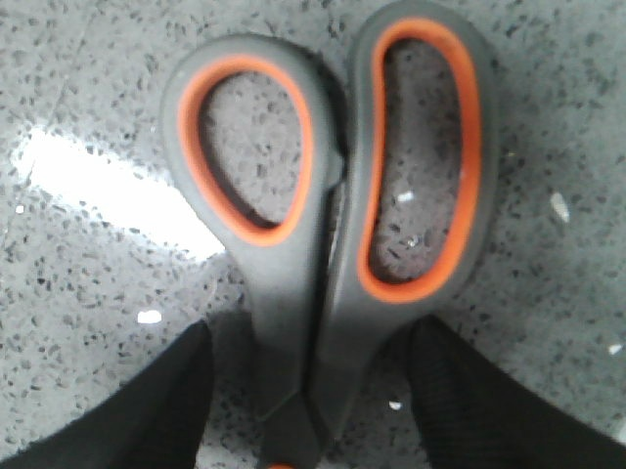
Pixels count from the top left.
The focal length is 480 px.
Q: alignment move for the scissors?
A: right 0 mm, up 5 mm
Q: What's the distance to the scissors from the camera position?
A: ~119 mm
